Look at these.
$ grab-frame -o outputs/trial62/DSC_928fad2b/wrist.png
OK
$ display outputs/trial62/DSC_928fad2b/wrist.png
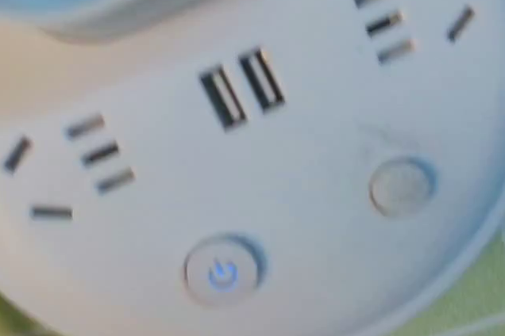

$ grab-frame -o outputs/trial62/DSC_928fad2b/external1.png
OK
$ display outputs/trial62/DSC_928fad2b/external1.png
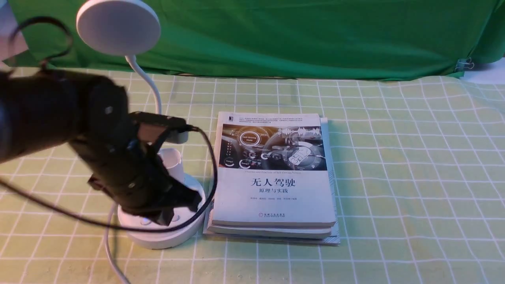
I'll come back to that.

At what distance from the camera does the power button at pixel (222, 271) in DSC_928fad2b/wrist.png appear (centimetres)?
Approx. 16.3cm.
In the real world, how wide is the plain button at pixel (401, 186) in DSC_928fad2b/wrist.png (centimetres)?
Approx. 1.5cm.
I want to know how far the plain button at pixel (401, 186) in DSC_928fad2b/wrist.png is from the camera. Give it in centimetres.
Approx. 16.3cm.
